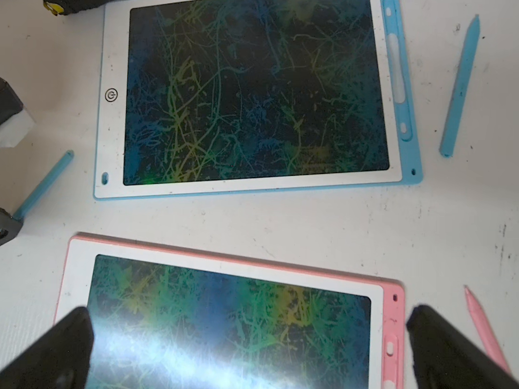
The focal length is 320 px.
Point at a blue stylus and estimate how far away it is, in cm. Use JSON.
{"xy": [450, 134], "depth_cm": 25.7}
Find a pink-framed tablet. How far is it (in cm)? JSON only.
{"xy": [235, 344], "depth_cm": 24.8}
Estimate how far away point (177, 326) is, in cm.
25.6
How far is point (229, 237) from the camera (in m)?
0.268
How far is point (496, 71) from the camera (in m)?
0.262
